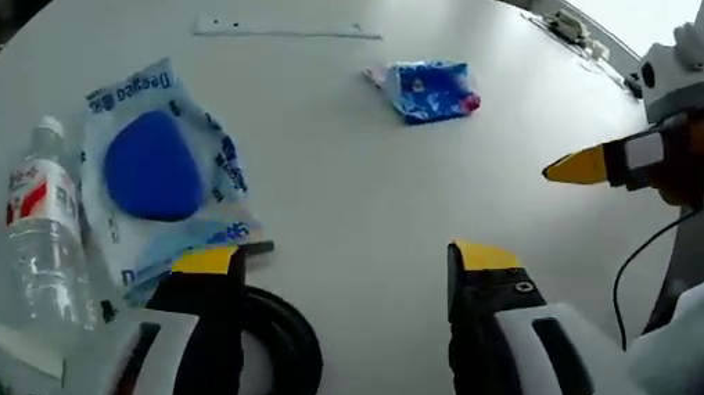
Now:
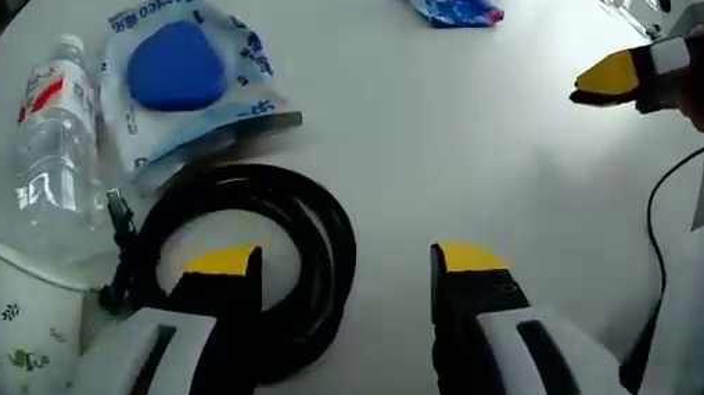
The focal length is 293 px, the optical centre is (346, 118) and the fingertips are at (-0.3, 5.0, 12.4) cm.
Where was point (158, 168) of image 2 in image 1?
[145, 288]
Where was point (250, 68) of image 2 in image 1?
[224, 182]
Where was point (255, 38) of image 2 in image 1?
[229, 143]
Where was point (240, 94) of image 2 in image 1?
[215, 212]
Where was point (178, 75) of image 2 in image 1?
[155, 181]
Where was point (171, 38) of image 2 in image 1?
[147, 131]
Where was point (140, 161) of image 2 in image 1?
[126, 274]
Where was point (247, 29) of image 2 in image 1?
[221, 132]
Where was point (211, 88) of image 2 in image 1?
[187, 198]
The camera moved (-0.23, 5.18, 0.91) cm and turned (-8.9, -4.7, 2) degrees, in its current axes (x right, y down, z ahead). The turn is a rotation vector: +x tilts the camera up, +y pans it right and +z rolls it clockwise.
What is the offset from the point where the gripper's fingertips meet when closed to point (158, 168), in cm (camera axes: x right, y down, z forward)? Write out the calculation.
In image 1: (145, 288)
Lens distortion: too large to triangulate
Depth by eye ~ 13.1 cm
Right of the camera ~ -10.0 cm
Down from the camera ~ 2.6 cm
From the fingertips = (right, down, depth) - fingertips = (-10.0, 2.6, 13.1) - (-0.3, 5.0, 12.4) = (-9.7, -2.4, 0.7) cm
Between the fingers? no
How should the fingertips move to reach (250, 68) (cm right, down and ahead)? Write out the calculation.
In image 1: (224, 182)
Lens distortion: too large to triangulate
Depth by eye ~ 19.6 cm
Right of the camera ~ -6.8 cm
Down from the camera ~ -3.5 cm
From the fingertips = (right, down, depth) - fingertips = (-6.8, -3.5, 19.6) - (-0.3, 5.0, 12.4) = (-6.5, -8.5, 7.2) cm
Between the fingers? no
